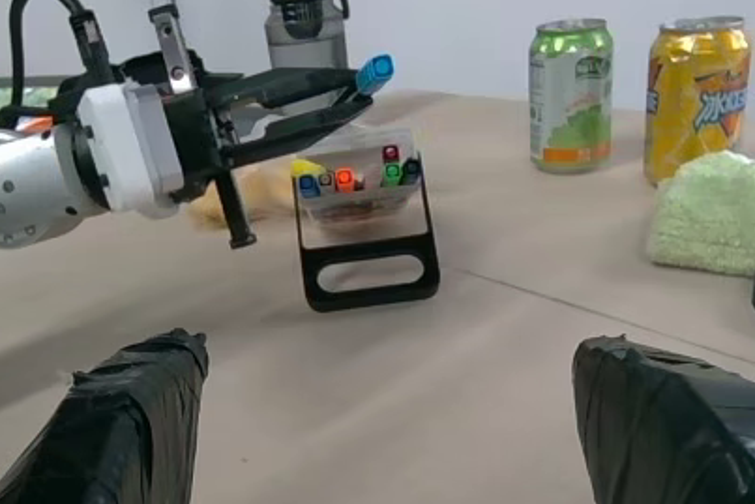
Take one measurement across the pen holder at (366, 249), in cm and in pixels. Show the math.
True span ≈ 8.6 cm
Opposite edges: (352, 152), (375, 304)
Span in the image = √((375 - 352)² + (304 - 152)²) = 154 px
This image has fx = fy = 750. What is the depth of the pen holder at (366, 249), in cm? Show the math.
Depth = focal length × true span / span in the image = 750 × 8.6 / 154 = 41.9 cm
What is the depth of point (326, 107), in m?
0.359
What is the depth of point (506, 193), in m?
0.550
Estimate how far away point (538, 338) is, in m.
0.360
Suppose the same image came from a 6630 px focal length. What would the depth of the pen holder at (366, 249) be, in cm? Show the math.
Depth = focal length × true span / span in the image = 6630 × 8.6 / 154 = 370.2 cm
